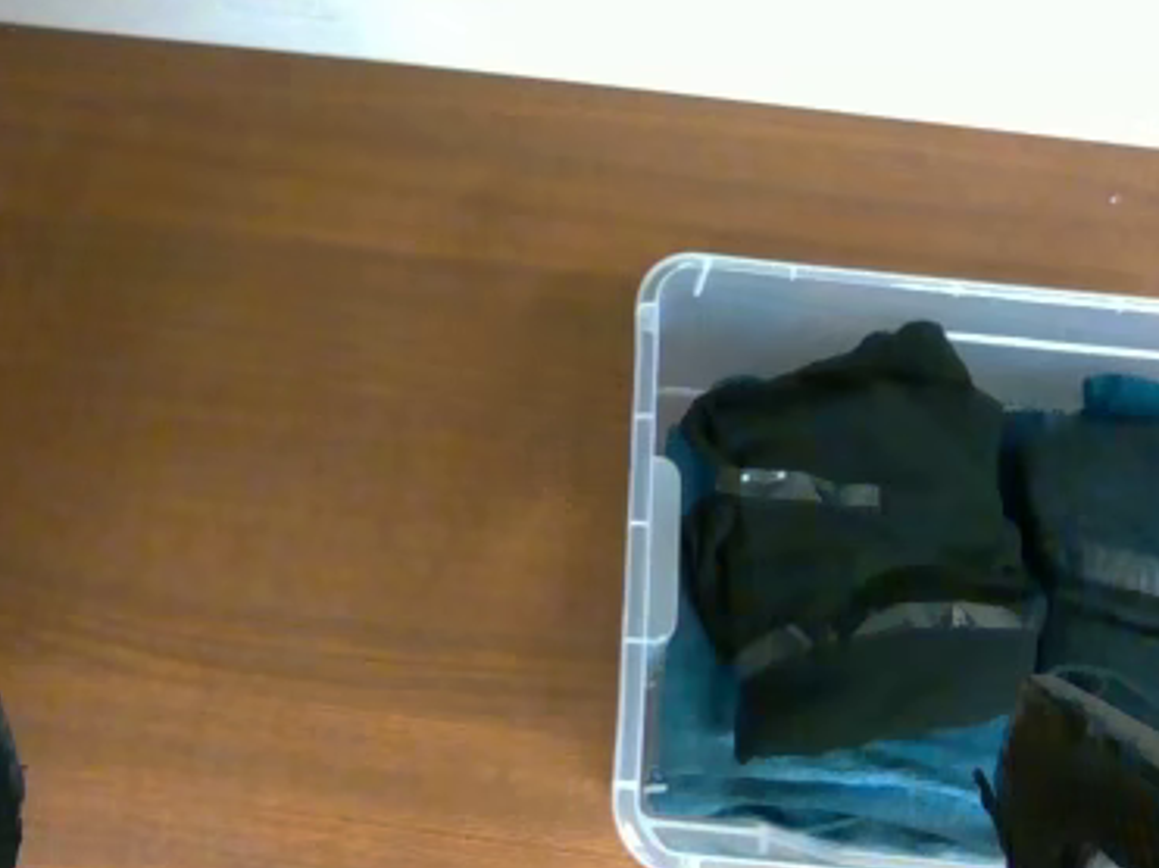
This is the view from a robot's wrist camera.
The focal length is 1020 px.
**Question:** State whether the black garment seen at 860,582 lies to the right or left of the cloth seen at 1123,398 as seen in the image. Format: JSON
**Answer:** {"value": "left"}

**Question:** Ignoring horizontal offset, is the black garment seen at 860,582 down or up from the cloth seen at 1123,398 in the frame? Format: JSON
**Answer:** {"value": "down"}

**Question:** width of the black garment seen at 860,582 less than 20 cm? Format: JSON
**Answer:** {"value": true}

